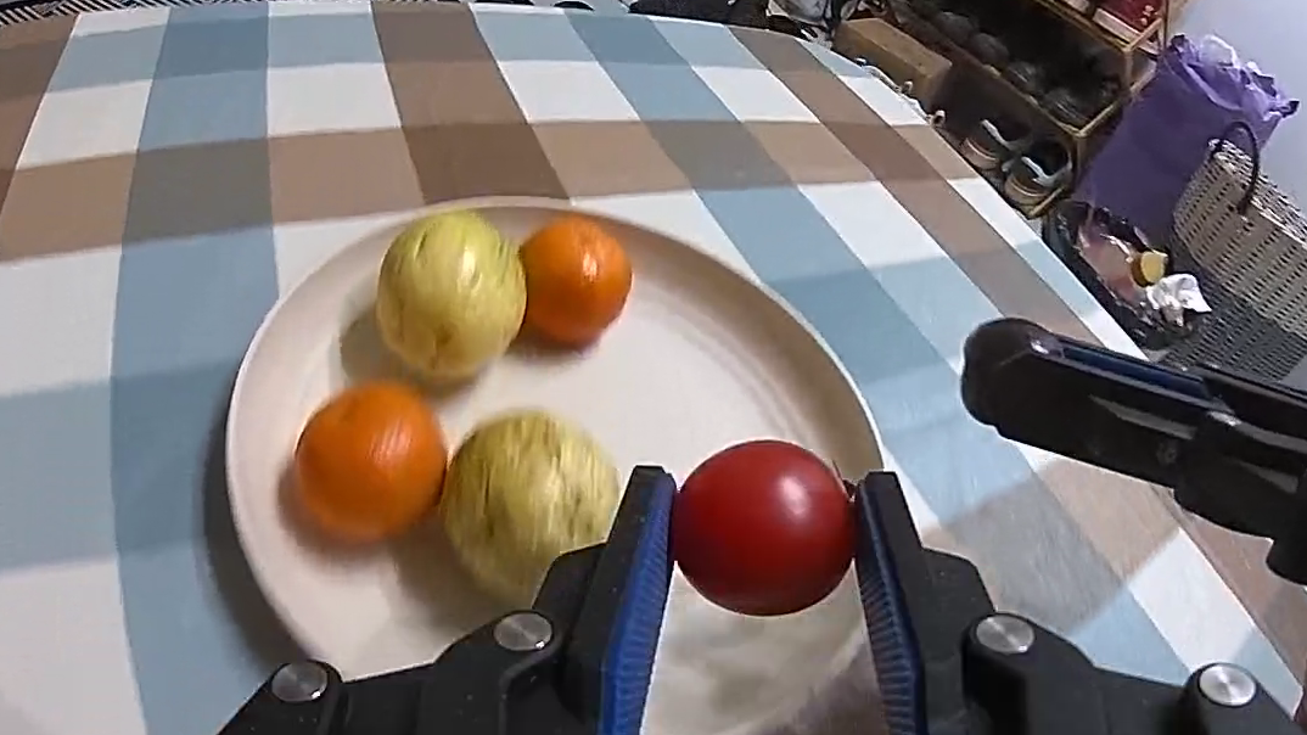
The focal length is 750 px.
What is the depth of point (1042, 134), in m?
1.894
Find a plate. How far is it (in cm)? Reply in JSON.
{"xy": [785, 337], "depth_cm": 32.4}
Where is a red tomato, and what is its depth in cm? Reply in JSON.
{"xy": [767, 527], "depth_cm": 11.3}
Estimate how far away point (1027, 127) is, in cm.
188.7
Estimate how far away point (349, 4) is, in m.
0.453
